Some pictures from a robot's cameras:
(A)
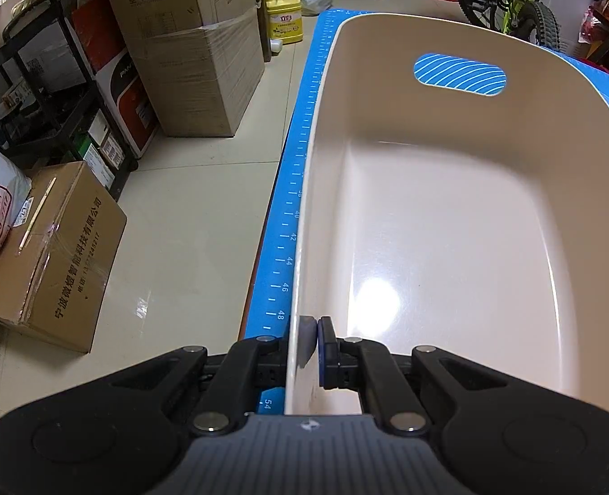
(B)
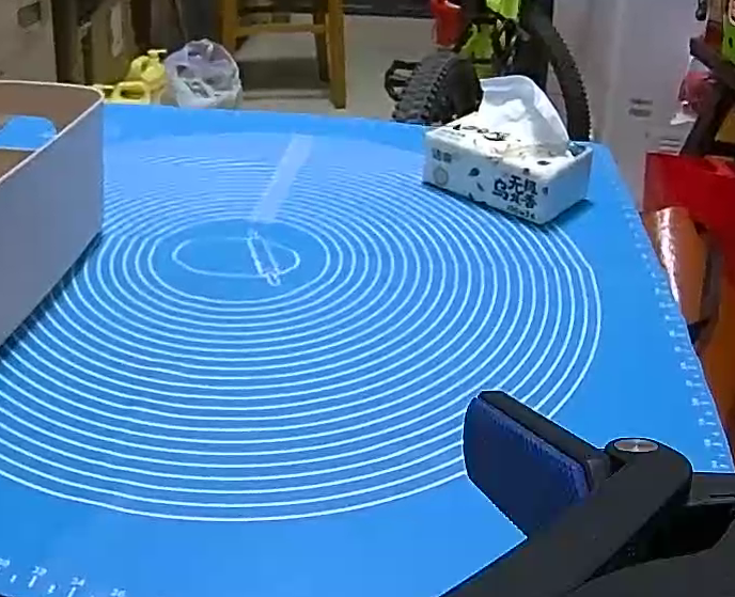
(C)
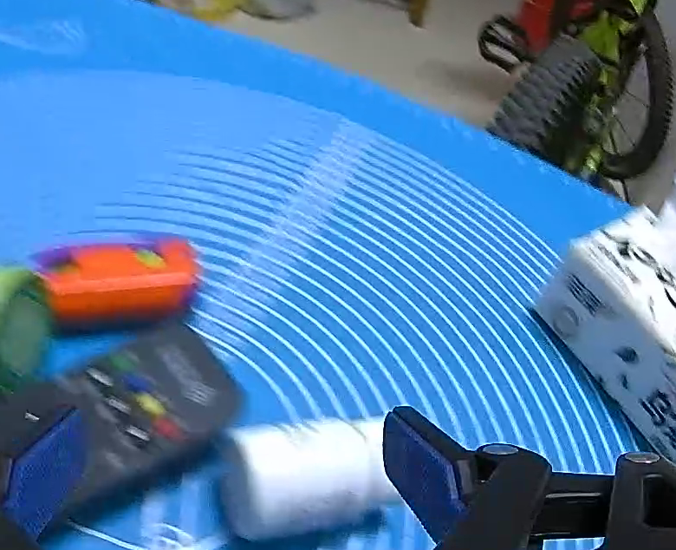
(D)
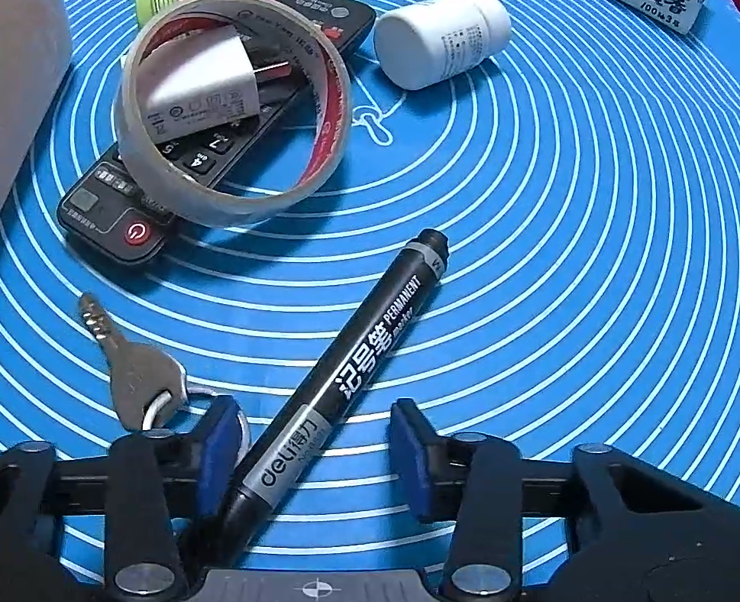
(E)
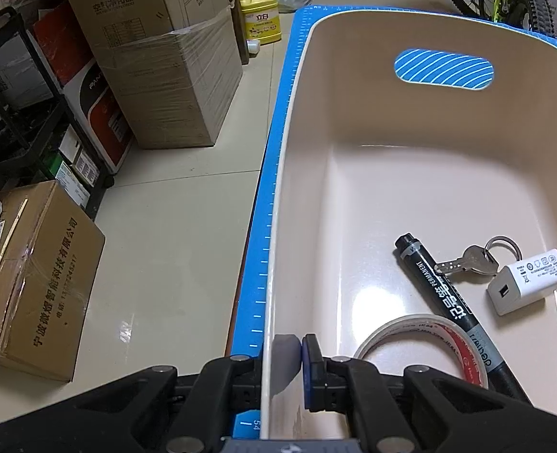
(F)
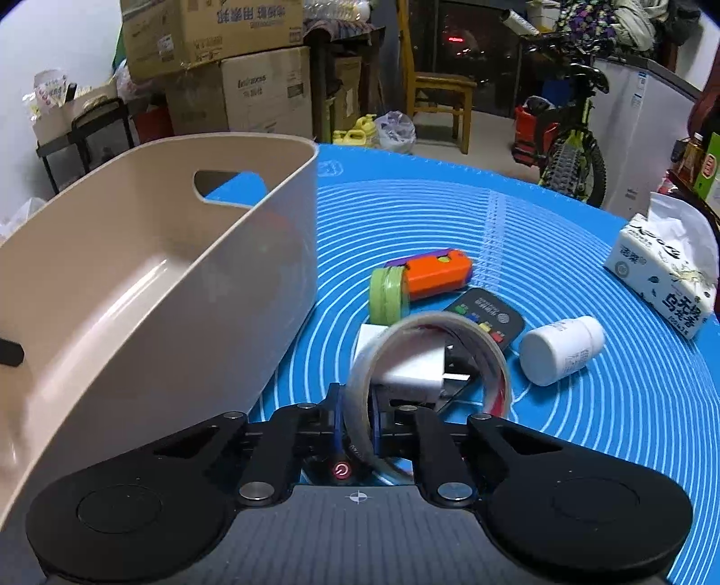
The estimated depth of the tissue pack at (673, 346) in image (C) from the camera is 27.0 cm.
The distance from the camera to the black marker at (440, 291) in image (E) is 20.2 cm.
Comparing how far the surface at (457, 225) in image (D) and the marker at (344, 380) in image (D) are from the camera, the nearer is the marker at (344, 380) in image (D).
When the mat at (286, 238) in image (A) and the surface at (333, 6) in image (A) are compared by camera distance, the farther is the surface at (333, 6) in image (A).
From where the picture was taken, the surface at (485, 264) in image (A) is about 22.1 cm away.
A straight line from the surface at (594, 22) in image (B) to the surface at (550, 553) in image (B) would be 187.4 cm long.
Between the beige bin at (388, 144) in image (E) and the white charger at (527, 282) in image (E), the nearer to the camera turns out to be the white charger.
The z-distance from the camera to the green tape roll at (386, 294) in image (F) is 19.7 cm.
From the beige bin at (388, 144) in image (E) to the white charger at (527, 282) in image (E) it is 16.0 cm.
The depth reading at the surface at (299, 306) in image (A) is 10.5 cm.
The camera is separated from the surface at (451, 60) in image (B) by 105.4 cm.
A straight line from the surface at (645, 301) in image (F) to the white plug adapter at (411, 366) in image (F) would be 29.3 cm long.
